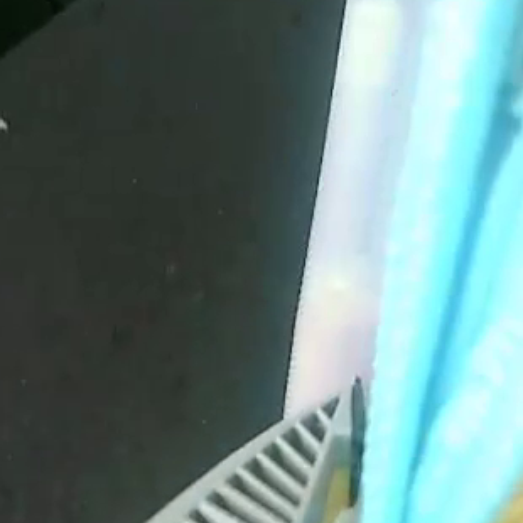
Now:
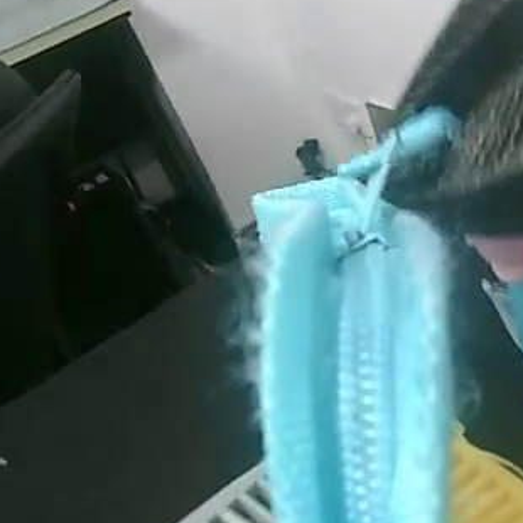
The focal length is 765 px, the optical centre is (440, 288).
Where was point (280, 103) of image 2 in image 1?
out of view
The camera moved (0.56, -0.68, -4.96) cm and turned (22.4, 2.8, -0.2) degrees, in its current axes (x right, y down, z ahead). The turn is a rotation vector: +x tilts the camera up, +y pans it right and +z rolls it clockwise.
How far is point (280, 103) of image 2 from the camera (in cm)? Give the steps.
In image 1: out of view, so can't triangulate
Depth by eye ~ 192.3 cm
